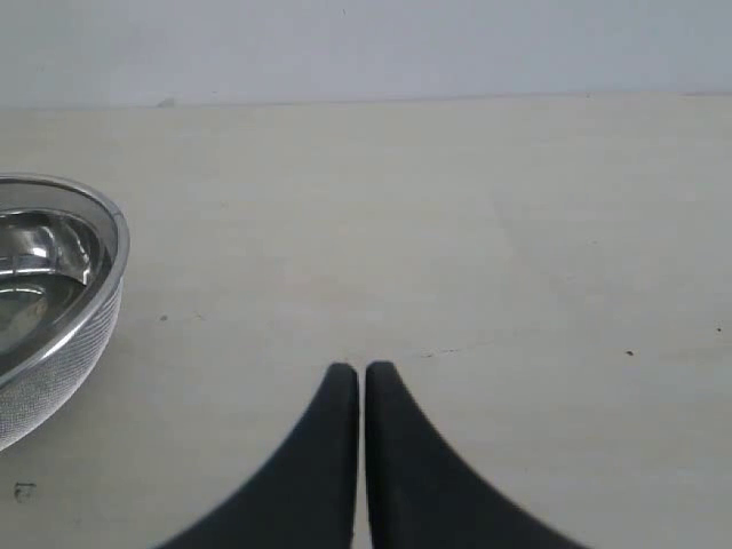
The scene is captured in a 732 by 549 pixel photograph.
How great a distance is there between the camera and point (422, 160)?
546mm

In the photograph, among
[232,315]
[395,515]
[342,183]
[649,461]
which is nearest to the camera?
[395,515]

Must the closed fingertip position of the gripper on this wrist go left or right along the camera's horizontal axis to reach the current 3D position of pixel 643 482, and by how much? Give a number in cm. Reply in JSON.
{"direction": "right", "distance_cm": 13.5}

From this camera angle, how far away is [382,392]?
10.2cm

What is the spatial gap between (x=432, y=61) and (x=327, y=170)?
206 mm

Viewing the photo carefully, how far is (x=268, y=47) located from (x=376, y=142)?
17.0 cm

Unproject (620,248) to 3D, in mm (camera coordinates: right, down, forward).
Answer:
(191, -2, 424)

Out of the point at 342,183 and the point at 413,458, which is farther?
the point at 342,183

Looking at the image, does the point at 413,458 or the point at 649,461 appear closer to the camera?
the point at 413,458

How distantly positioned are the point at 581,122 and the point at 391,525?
607 millimetres

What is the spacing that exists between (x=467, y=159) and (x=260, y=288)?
25.5 centimetres

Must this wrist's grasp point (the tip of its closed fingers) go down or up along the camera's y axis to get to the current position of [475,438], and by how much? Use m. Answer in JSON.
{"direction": "down", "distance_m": 0.067}

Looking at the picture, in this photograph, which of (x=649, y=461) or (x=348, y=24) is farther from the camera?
(x=348, y=24)

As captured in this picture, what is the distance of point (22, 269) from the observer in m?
0.350

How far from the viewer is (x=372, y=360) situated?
0.343m

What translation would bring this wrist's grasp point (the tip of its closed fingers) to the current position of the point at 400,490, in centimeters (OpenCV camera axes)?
(0.5, -0.1, -4.8)

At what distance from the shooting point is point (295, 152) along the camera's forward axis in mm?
567

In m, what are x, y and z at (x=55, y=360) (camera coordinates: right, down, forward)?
(-0.144, 0.051, 0.265)

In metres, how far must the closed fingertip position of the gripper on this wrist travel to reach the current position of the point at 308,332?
0.247

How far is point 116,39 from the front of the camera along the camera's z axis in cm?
62.0

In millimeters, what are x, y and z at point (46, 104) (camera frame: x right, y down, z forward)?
(-373, -171, 668)

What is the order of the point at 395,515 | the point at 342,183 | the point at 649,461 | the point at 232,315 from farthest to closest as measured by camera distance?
1. the point at 342,183
2. the point at 232,315
3. the point at 649,461
4. the point at 395,515

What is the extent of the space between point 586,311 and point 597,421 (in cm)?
8.8

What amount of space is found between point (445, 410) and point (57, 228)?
25.8 cm

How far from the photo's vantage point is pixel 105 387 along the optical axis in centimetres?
33.2

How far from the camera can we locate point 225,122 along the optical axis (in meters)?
0.630

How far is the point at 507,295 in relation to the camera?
1.267ft
